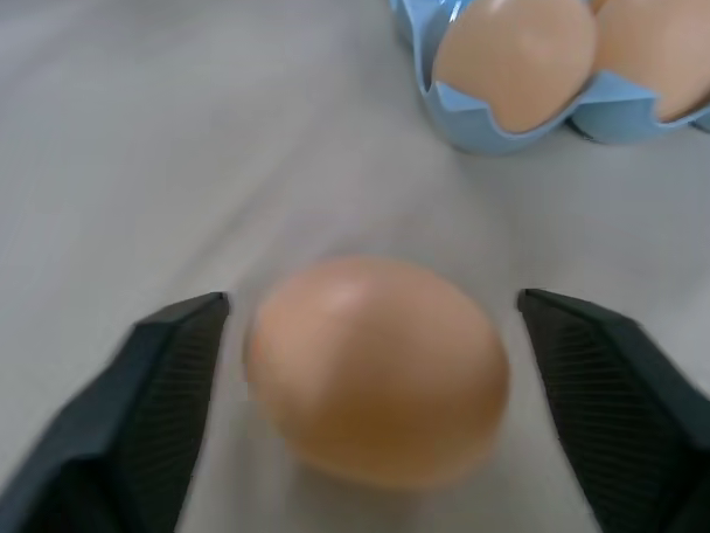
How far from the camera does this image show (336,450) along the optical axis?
0.085 meters

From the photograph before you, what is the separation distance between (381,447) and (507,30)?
12.0 centimetres

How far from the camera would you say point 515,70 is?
13.8cm

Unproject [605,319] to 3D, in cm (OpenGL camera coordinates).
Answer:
(4.0, -0.9, -7.4)

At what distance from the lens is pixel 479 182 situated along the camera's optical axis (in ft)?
0.527

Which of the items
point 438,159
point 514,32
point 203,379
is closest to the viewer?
point 203,379

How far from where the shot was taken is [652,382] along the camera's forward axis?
0.063 m

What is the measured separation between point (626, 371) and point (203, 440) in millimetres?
69

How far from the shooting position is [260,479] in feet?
0.295

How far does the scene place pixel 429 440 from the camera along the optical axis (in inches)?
3.26

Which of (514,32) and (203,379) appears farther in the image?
(514,32)

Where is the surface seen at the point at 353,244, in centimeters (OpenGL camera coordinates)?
(-0.1, 0.7, -14.1)

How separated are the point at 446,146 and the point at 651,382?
0.123 metres

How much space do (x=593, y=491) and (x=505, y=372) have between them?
0.087ft

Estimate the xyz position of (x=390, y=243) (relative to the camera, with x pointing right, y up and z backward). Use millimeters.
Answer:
(11, 7, -143)

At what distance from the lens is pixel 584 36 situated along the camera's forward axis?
13.6cm

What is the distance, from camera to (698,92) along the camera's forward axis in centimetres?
15.5

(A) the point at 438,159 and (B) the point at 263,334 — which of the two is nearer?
(B) the point at 263,334

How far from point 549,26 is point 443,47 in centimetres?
3.2

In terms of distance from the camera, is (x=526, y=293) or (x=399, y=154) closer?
(x=526, y=293)

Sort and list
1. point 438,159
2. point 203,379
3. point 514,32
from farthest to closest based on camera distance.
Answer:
point 438,159 → point 514,32 → point 203,379

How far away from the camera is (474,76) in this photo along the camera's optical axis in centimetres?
14.2

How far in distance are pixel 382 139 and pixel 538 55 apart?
0.058 metres
